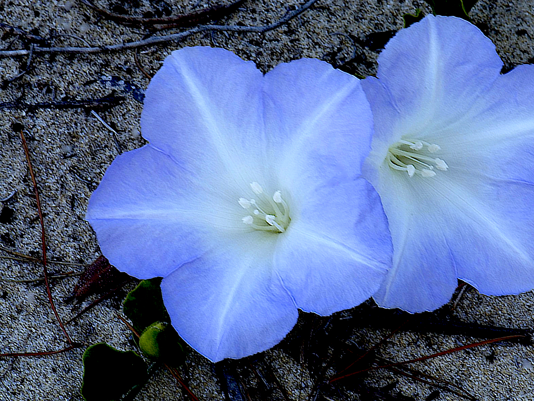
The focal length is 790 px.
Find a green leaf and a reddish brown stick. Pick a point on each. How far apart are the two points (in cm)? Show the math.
Green leaf: pixel (109, 376), depth: about 14.6 cm
Reddish brown stick: pixel (426, 356), depth: about 15.9 cm
Difference in the image plane: about 6.0 cm
Depth difference = 15.9 - 14.6 = 1.3 cm
Straight-line distance = sqrt(difference in the image plane^2 + depth difference^2) = sqrt(6.0^2 + 1.3^2) = 6.1 cm
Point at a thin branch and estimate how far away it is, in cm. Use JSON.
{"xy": [43, 240], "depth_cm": 15.6}
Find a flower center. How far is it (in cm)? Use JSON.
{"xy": [415, 157], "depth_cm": 13.2}
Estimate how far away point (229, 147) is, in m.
0.123
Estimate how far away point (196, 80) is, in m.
0.121
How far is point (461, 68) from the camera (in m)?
0.125
